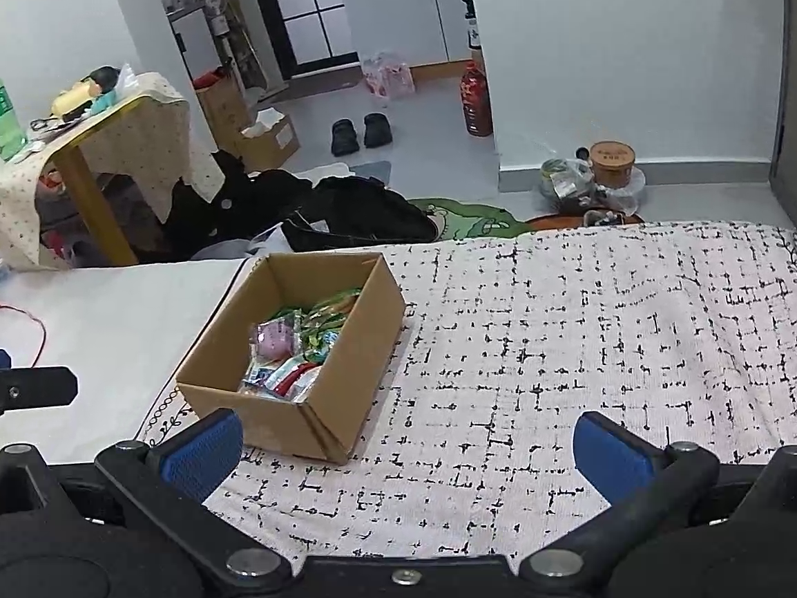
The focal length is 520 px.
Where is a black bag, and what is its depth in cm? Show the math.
Position in the image: (344, 213)
Edges: (288, 217), (415, 207)
Span in pixels = sqrt((415 - 288)^2 + (217 - 207)^2) = 127 px
Physical span ≈ 35.6 cm
Depth = focal length * physical span / span in pixels = 520 * 35.6 / 127 = 145.8 cm
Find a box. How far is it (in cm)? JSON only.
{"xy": [321, 428], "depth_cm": 42.0}
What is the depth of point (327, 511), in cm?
42.3
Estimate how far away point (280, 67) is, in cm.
318.6
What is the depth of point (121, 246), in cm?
115.2
